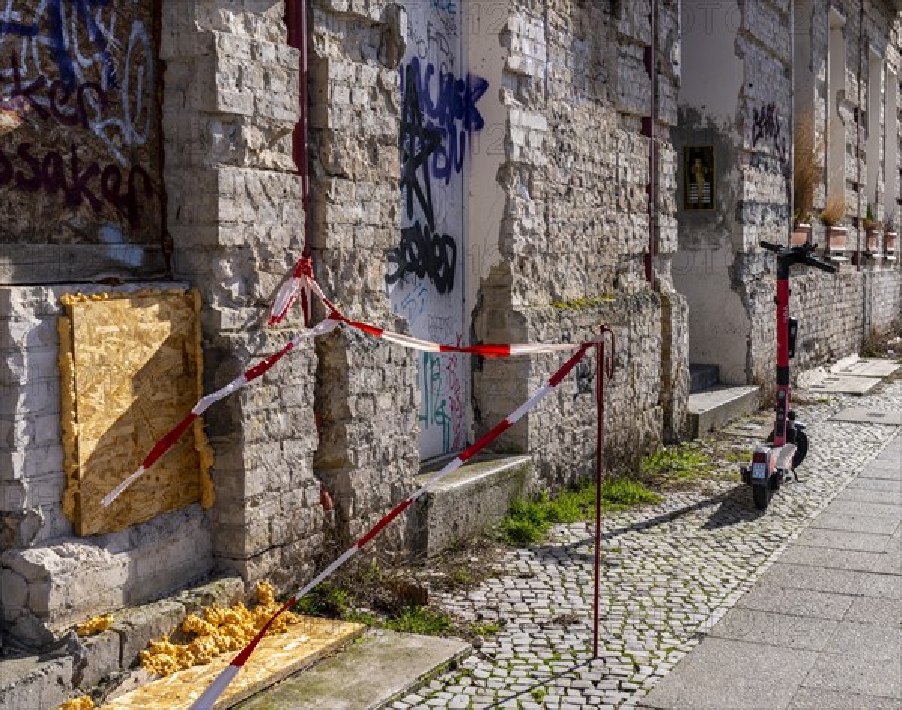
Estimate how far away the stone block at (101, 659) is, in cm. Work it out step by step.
Edges: (107, 630), (95, 685)
True size ≈ 20.4 cm
Apparent size = √((107 - 95)² + (685 - 630)²) = 56 px
Focal length ≈ 1170 px
Distance = focal length · true size / apparent size = 1170 · 20.4 / 56 = 426.2 cm
